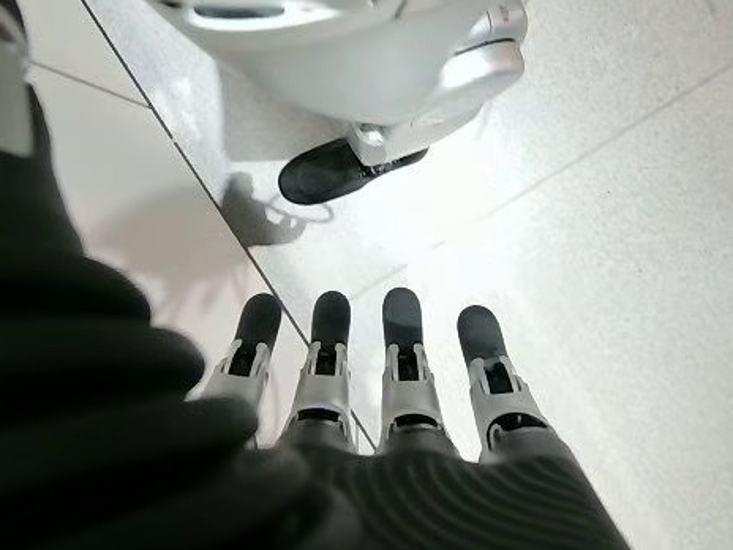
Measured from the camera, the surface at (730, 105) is 0.529m away.
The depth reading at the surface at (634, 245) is 0.549m.
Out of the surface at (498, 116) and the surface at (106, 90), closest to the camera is the surface at (106, 90).
